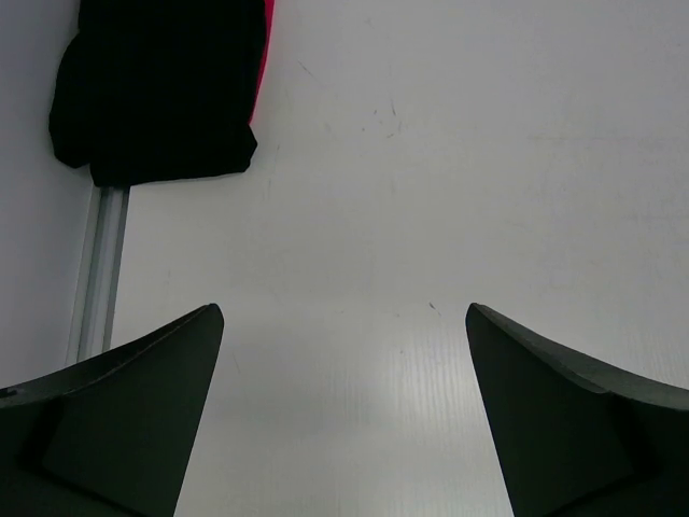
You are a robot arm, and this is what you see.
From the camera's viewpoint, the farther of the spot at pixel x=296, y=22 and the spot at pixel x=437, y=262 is the spot at pixel x=296, y=22.
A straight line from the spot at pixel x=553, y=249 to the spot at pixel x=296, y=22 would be 36.3 cm long.
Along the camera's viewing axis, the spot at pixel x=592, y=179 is 41.9 cm out.
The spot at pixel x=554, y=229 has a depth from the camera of 40.6 cm.
